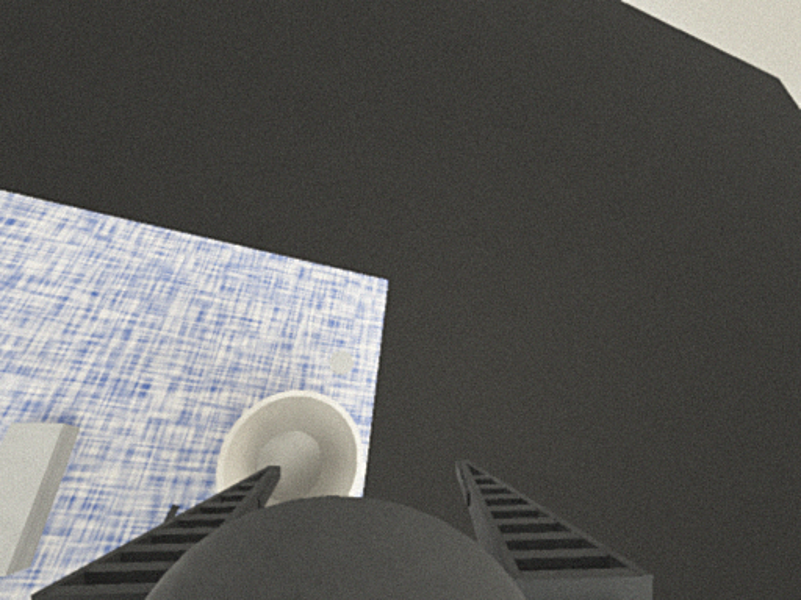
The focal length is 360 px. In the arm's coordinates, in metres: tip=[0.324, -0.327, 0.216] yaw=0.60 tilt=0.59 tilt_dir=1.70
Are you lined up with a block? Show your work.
Block: pixel (30, 486)
Going straight down, the gripper lands at: (321, 472)
Gap right in the image ~ -0.153 m
Gap up in the image ~ -0.003 m
Image right, in the arm's axes = (cos(yaw), sin(yaw)) = (cos(0.60), sin(0.60)) = (0.825, 0.565)
Image up, in the arm's axes = (-sin(yaw), cos(yaw)) = (-0.565, 0.825)
Move = gap right * image right + gap up * image up = -0.153 * (0.825, 0.565) + (-0.003) * (-0.565, 0.825) = (-0.125, -0.089) m
Goal = tip + move = (0.324, -0.327) + (-0.125, -0.089) = (0.199, -0.416) m
Distance to move = sqrt((-0.125)**2 + (-0.089)**2) = 0.153 m
Lined up (within 0.02 m)? 0.153 >= 0.02, so no
